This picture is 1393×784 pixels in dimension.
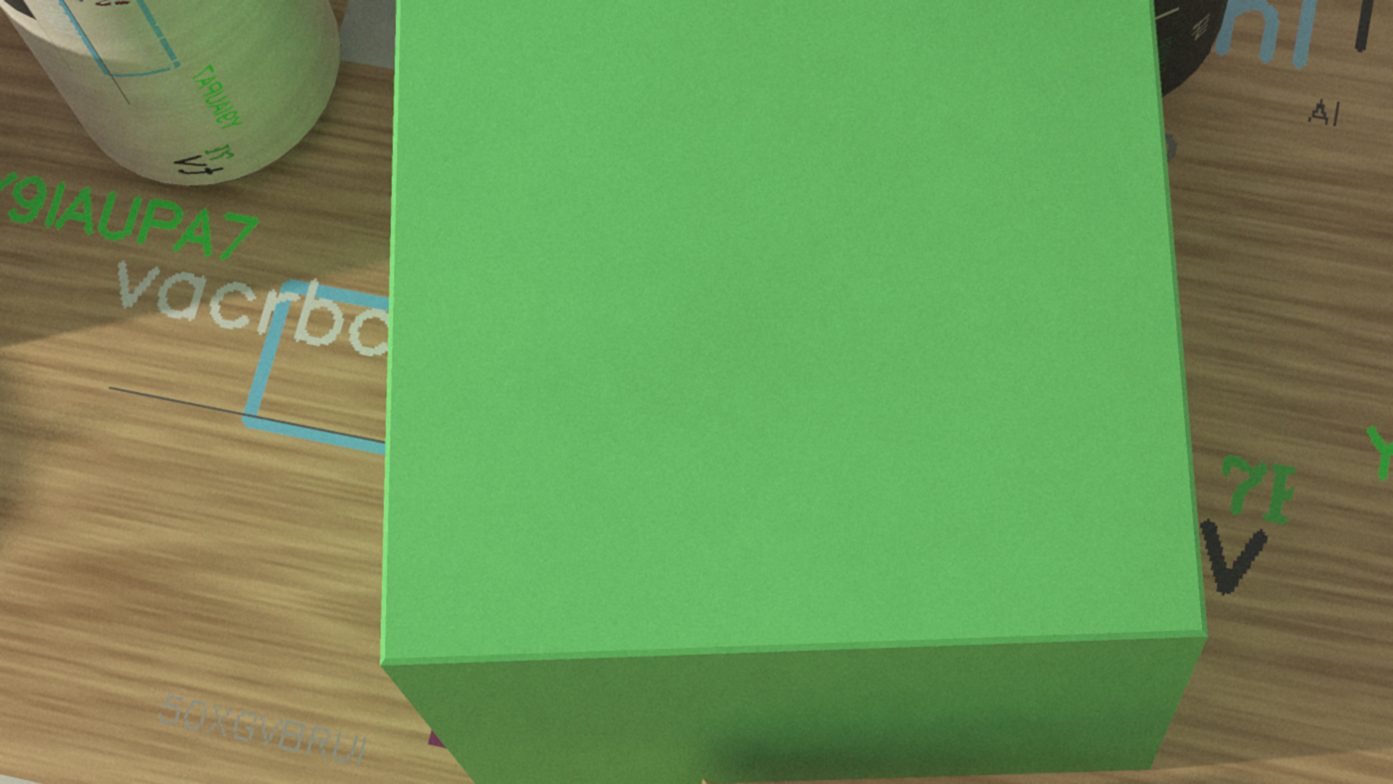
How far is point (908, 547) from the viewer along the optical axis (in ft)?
1.21

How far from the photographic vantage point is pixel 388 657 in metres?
0.37

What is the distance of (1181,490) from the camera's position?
0.37m

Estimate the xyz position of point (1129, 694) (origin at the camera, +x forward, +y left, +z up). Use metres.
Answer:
(0.396, -0.066, -0.046)

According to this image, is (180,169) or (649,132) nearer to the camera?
(649,132)

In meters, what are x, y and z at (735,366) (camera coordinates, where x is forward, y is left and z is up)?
(0.381, -0.006, 0.004)

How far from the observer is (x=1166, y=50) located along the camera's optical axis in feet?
1.54

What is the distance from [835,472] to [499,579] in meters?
0.05

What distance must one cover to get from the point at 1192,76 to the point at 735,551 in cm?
17.3

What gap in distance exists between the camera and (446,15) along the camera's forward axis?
0.41 m

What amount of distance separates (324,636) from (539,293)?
11.1 centimetres

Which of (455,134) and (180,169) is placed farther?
(180,169)

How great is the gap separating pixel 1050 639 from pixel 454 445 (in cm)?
9.0

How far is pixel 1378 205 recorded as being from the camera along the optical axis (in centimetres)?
48.4

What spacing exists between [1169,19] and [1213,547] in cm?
9.4

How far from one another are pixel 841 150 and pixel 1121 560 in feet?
0.25

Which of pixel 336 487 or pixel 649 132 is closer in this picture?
pixel 649 132

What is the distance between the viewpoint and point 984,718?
16.16 inches

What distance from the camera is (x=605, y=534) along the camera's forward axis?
1.228 feet

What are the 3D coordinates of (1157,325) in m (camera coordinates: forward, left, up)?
(0.378, -0.067, 0.010)

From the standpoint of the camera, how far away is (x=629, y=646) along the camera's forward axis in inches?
14.50
